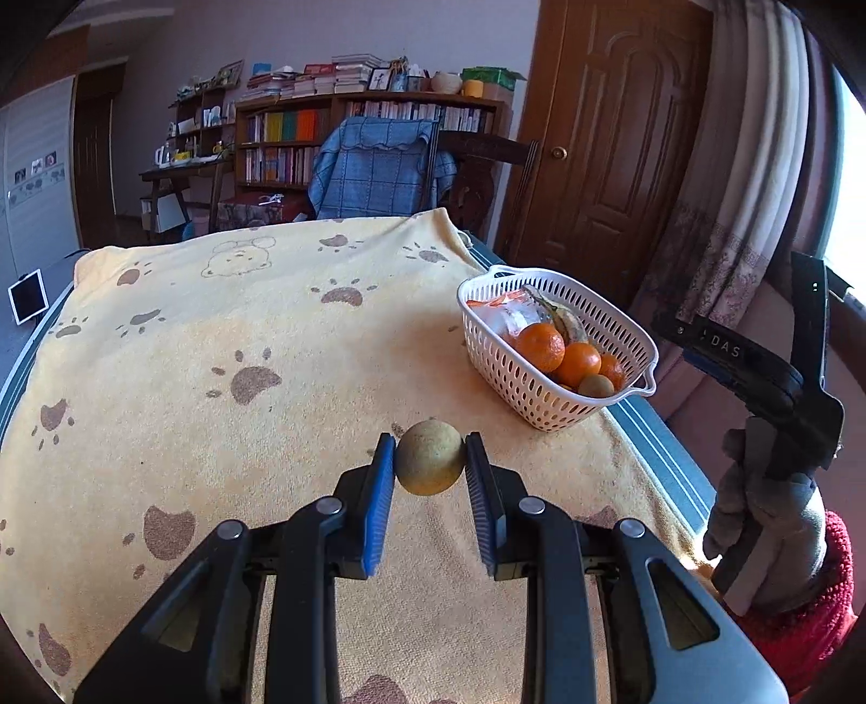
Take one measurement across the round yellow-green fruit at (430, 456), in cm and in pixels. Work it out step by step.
Actual size ≈ 2.9 cm
Opposite edges: (430, 418), (430, 496)
Size in the image = 496 - 418 = 78 px
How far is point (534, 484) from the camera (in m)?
0.221
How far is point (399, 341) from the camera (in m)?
0.317
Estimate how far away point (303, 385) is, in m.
0.258
